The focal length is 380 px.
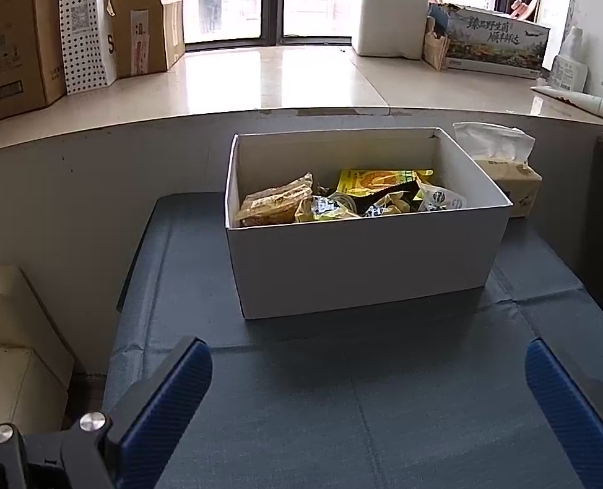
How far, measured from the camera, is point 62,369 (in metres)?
0.793

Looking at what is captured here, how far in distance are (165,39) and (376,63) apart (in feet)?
1.590

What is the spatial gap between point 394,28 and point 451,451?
34.13 inches

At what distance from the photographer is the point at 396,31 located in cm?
78.6

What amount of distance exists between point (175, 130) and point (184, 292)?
25.2 centimetres

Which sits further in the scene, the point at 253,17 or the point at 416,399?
the point at 253,17

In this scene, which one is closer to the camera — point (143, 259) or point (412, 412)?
point (412, 412)

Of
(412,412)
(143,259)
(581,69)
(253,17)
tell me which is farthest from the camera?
(253,17)

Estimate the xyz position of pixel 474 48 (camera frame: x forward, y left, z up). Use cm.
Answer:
(74.7, -39.4, 47.0)

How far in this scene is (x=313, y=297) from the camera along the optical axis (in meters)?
0.388

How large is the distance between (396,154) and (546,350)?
0.461 metres

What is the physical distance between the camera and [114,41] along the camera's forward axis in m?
0.695

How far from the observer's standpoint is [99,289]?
2.328 feet

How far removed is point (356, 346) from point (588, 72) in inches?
33.09

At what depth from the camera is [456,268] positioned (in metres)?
0.392

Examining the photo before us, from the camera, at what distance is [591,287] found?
90.5 centimetres

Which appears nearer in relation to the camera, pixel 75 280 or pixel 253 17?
pixel 75 280

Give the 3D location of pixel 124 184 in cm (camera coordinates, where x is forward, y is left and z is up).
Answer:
(57.7, 29.6, 9.4)

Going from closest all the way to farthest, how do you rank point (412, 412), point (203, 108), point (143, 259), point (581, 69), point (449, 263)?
point (412, 412) < point (449, 263) < point (143, 259) < point (203, 108) < point (581, 69)

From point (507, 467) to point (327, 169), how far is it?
16.69 inches

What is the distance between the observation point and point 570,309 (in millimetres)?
376

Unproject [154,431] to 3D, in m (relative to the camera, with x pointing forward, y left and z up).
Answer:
(0.082, 0.038, -0.046)

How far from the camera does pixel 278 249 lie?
1.122 feet
